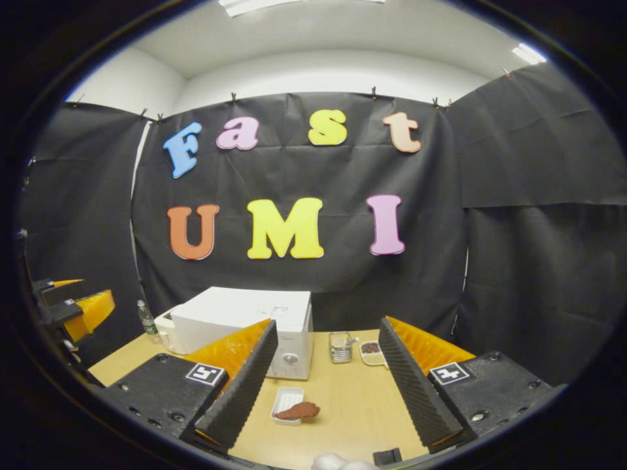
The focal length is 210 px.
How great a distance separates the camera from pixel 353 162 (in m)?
0.94

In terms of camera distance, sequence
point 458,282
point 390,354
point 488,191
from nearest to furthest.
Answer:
point 390,354
point 488,191
point 458,282

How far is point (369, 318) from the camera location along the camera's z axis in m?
0.94

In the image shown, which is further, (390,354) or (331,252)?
(331,252)

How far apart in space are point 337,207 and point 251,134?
0.63 meters

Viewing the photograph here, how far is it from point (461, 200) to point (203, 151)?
139.8cm

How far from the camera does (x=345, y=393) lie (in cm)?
43.2

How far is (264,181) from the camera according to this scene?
0.97 meters

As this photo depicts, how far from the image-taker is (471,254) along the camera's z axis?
827mm

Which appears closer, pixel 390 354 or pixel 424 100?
pixel 390 354

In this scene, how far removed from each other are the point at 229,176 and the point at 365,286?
0.91m

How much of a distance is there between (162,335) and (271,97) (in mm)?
1372

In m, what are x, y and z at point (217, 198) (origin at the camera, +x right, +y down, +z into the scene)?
(-0.480, -0.207, 0.957)

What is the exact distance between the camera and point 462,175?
2.799ft

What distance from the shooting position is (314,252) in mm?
966

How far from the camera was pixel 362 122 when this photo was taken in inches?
36.39

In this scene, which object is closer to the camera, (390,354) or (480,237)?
(390,354)

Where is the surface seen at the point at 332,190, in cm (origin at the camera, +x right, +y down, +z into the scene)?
(8.9, -23.6, 96.4)

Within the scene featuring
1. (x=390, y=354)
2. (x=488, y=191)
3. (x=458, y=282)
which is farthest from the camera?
(x=458, y=282)

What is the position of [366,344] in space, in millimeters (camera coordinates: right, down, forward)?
(203, 485, 691)

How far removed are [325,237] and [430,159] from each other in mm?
705

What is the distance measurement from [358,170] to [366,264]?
508 mm

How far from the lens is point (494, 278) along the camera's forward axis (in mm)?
649
